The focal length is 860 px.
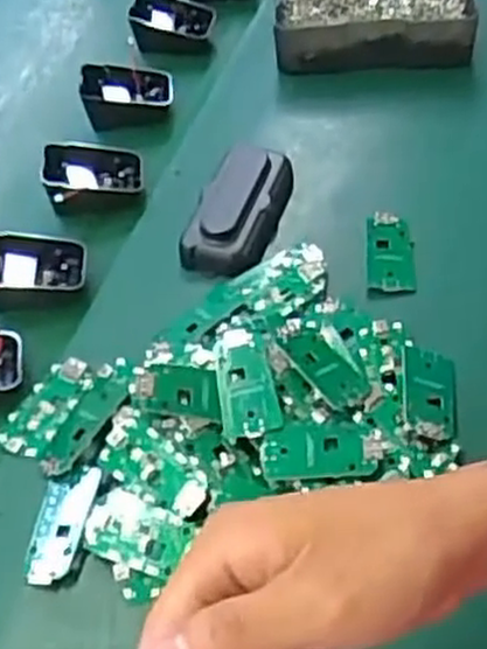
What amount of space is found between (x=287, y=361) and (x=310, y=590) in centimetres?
23.1

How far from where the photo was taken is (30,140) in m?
0.71

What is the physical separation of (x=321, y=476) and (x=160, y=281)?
216 mm

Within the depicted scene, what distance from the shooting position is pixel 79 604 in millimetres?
447

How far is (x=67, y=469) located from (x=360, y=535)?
0.24m

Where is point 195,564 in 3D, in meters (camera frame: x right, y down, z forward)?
(-0.016, 0.080, 0.299)

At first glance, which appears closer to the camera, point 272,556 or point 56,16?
point 272,556

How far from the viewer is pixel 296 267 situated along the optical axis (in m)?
0.54

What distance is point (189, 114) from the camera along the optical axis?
670 millimetres

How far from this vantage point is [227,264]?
559 mm

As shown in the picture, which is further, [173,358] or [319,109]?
[319,109]

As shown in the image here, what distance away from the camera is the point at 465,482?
314mm

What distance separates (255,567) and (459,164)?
458 millimetres

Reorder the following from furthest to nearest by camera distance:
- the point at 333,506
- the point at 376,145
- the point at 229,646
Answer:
the point at 376,145, the point at 333,506, the point at 229,646

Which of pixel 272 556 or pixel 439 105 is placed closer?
pixel 272 556

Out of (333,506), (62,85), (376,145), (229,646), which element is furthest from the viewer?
(62,85)

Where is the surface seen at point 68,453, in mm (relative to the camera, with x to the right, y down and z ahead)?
(-96, 70, 490)

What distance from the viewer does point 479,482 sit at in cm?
31.3

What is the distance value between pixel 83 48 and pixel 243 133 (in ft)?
0.71

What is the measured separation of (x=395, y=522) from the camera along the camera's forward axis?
0.29m

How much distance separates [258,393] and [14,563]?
0.15m

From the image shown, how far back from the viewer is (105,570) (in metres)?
0.45

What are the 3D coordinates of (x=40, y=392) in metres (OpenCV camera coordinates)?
(-0.120, 0.040, 0.527)
